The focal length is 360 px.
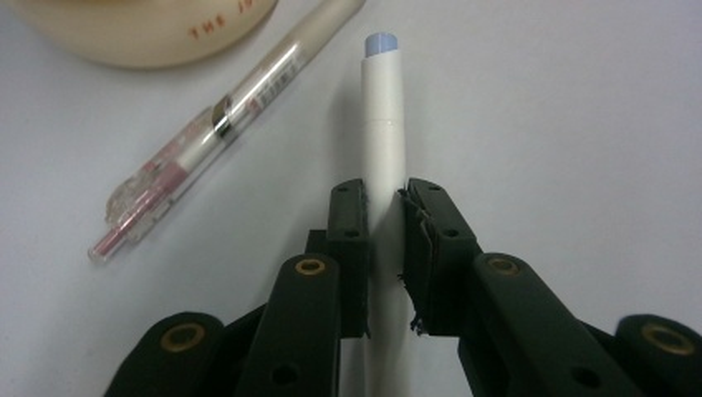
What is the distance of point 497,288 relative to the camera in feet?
0.21

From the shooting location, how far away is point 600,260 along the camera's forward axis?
4.85 inches

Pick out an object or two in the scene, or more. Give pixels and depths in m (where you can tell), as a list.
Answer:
- white marker [381,116]: 0.098 m
- clear pen [199,141]

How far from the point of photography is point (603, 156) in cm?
13.3

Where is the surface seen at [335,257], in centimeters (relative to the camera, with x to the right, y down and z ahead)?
(-0.3, 1.2, 7.7)

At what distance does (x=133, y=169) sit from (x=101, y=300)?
0.04 metres

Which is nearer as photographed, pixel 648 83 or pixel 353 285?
pixel 353 285

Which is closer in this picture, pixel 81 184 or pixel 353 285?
pixel 353 285

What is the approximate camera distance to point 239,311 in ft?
0.38

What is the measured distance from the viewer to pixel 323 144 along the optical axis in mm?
129

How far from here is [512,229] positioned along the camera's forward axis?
125mm

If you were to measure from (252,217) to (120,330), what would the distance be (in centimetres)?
5.3

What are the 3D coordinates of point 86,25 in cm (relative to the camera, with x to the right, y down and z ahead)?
(-7.8, -5.1, 10.5)

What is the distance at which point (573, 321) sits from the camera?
0.190 feet

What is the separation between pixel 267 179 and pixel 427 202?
0.200 ft

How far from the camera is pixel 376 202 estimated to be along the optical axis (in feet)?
0.32

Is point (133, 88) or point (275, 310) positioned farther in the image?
point (133, 88)

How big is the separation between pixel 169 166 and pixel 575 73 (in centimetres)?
15.5
